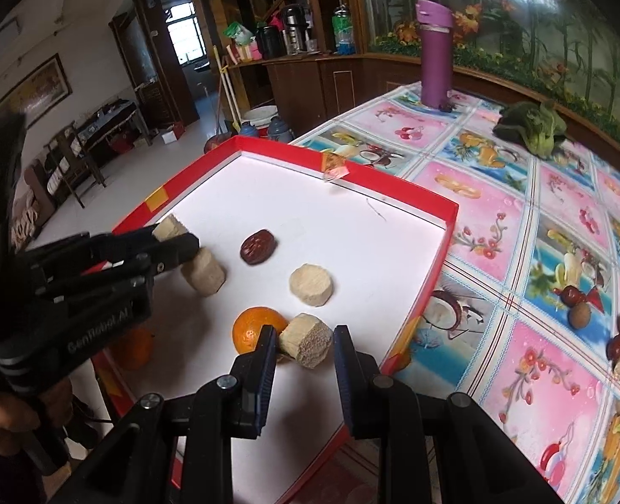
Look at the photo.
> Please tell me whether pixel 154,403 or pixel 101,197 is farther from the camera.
pixel 101,197
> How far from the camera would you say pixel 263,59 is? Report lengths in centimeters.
127
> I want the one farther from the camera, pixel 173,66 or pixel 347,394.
pixel 173,66
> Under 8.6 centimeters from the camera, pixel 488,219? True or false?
False.
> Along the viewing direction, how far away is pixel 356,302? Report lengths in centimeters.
16
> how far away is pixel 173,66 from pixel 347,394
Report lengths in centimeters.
370
